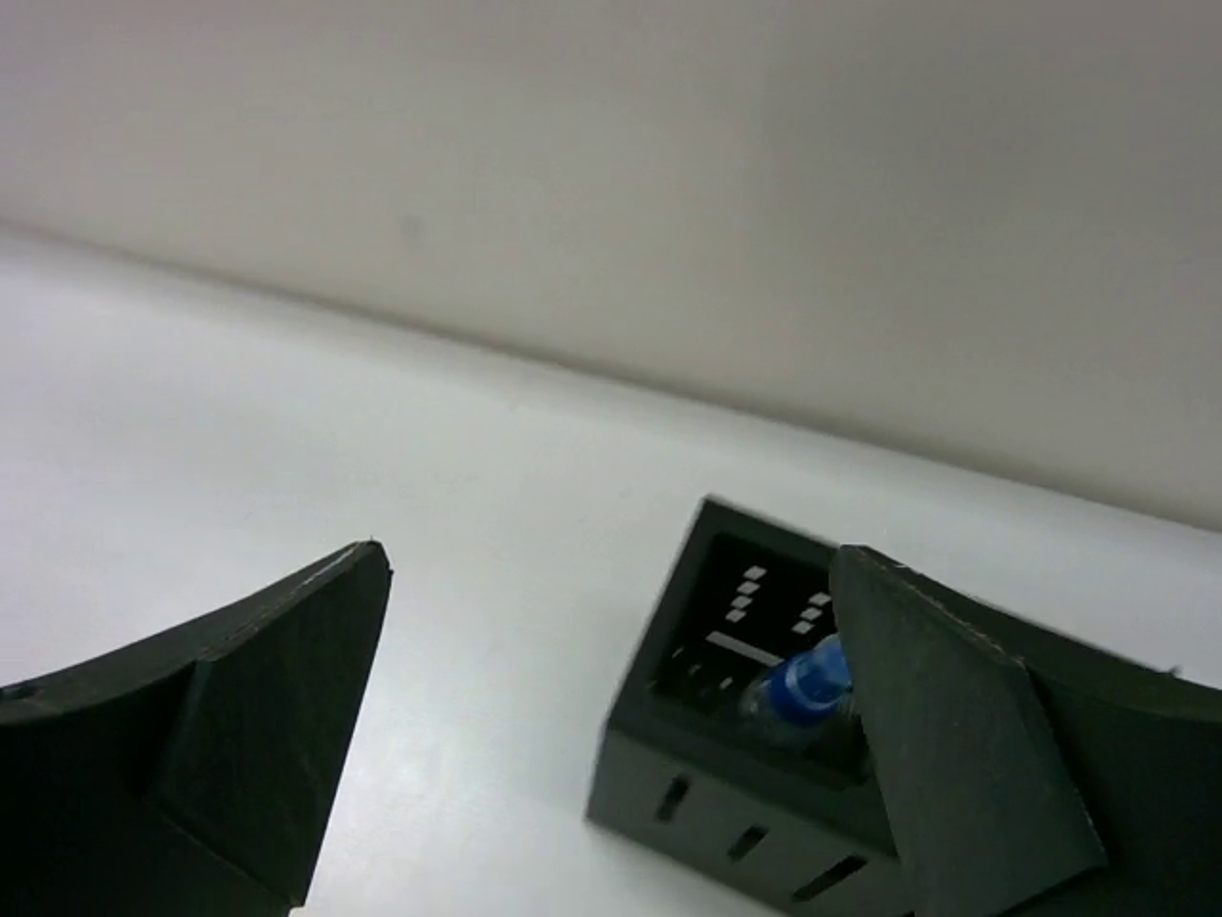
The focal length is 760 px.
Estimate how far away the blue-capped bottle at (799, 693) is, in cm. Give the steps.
True size: about 2.8 cm
Endpoints: (782, 663), (821, 730)
Apparent size = sqrt((821 - 782)^2 + (730 - 663)^2) = 78 px
Distance from the camera = focal length * true size / apparent size = 760 * 2.8 / 78 = 27.3 cm
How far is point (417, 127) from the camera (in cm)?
42.6
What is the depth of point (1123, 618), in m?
0.442
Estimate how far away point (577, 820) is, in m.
0.347
